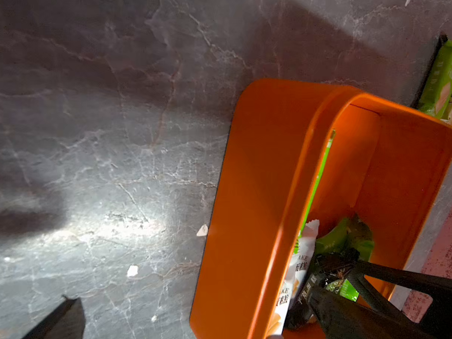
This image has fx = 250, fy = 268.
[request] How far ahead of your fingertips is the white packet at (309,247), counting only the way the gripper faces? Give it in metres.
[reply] 0.099 metres
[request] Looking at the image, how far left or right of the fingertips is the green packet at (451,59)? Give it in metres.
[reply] 0.251 metres to the right
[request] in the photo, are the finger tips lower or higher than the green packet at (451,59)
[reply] lower
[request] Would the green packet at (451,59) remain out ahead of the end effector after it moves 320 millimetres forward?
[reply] no
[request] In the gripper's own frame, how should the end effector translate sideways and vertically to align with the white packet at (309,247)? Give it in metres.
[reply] 0.089 metres to the right, then 0.065 metres down
